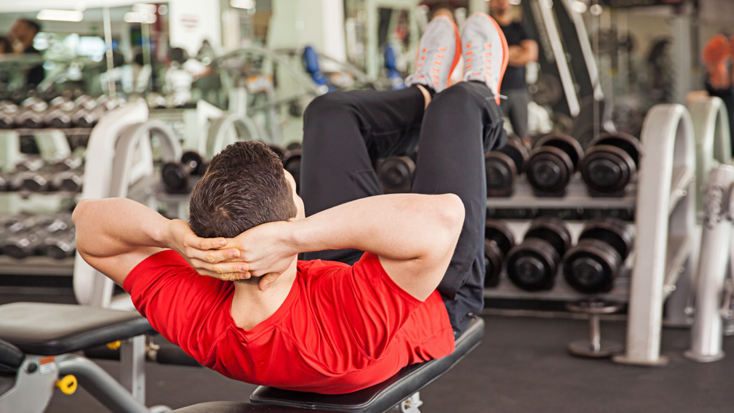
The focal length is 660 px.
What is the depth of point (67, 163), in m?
3.959
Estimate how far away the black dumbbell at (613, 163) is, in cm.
261.5
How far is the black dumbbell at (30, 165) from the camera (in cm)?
400.0
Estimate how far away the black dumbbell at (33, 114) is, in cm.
396.9
